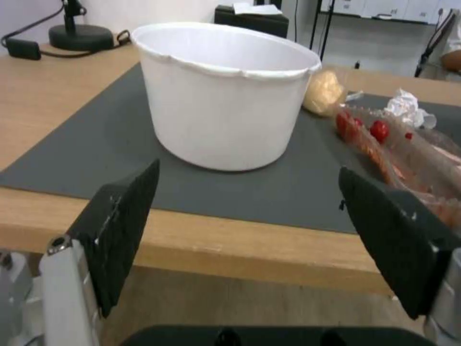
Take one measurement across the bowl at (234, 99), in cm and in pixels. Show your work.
True span ≈ 17.5 cm
Endpoints: (145, 85), (299, 110)
Span in pixels = sqrt((299 - 145)^2 + (110 - 85)^2) = 156 px
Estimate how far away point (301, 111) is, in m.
0.423
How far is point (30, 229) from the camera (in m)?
0.195
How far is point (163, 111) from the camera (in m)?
0.248
